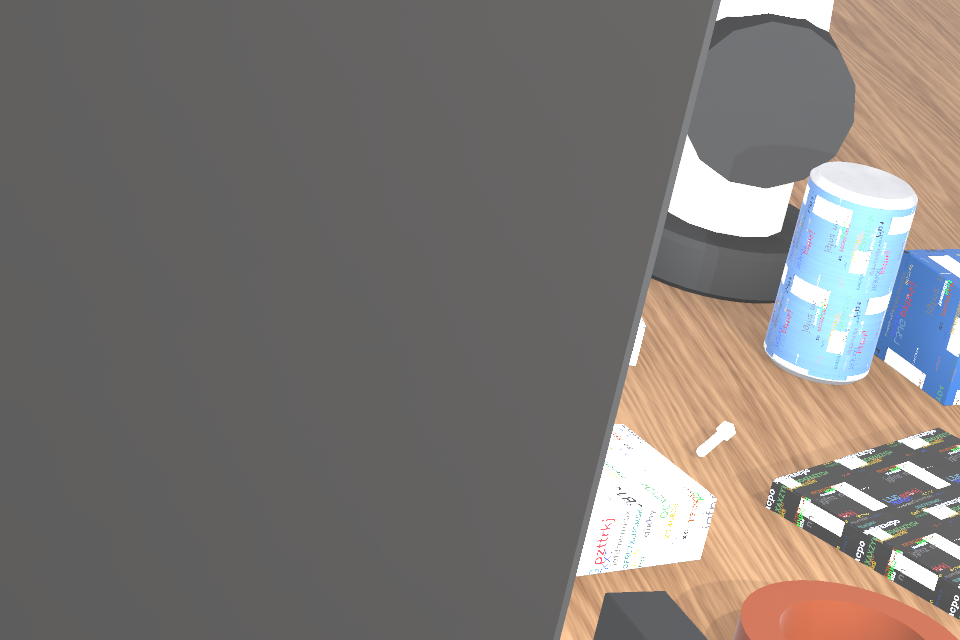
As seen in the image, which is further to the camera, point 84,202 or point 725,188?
point 725,188

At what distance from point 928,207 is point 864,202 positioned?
1.371 ft

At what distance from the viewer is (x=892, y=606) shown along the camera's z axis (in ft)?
4.302

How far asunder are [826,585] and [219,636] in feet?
1.552

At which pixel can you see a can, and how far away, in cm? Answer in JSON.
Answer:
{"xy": [840, 272], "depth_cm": 158.9}

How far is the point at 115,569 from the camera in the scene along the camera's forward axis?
932mm

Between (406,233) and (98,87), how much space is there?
117mm

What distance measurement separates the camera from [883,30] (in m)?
2.419

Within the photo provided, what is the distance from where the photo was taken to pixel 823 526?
1418 millimetres

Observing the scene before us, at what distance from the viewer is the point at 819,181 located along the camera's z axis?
5.211 feet

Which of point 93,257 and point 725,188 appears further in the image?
point 725,188

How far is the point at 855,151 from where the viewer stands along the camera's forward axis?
2.066 metres

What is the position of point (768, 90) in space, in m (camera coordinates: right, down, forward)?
(0.179, -0.143, 1.669)

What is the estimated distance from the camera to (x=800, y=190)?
6.399 ft

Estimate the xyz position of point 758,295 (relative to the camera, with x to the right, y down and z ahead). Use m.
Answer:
(0.178, -0.016, 1.714)

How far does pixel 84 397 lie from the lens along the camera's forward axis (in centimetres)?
91.6

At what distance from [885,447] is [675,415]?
120 millimetres

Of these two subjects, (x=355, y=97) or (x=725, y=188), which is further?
(x=725, y=188)
